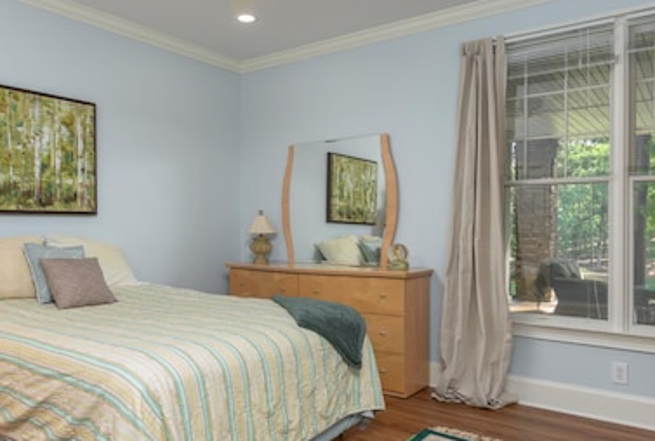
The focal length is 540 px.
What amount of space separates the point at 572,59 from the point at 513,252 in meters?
1.28

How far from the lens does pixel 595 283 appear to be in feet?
11.3

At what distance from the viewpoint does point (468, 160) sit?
3634 mm

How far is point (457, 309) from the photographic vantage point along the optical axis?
3.64 meters

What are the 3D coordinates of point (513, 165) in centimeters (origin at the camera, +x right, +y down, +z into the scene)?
(124, -36, 371)

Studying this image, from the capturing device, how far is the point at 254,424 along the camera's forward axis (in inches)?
82.3

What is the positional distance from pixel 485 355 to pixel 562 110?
1.64m

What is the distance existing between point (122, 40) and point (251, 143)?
1.44 meters

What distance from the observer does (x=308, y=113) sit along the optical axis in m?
4.60

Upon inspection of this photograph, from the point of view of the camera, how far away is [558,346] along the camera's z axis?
3.48m

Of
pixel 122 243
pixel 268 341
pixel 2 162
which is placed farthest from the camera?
pixel 122 243

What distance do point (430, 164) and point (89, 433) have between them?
296cm

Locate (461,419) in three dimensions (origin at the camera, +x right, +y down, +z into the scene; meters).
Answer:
(0.80, 1.20, 3.24)

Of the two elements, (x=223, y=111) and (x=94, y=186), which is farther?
(x=223, y=111)

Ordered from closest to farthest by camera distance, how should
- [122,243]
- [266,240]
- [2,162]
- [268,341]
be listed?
[268,341] → [2,162] → [122,243] → [266,240]

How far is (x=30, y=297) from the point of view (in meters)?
2.96

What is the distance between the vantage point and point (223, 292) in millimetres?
4802

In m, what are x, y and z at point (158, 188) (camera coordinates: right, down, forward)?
(-1.36, -0.25, 4.23)

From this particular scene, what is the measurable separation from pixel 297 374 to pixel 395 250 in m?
1.79

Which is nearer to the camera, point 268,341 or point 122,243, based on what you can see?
point 268,341

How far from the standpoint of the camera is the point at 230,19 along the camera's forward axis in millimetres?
3917

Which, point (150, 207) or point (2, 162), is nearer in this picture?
point (2, 162)

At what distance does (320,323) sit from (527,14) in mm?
2510
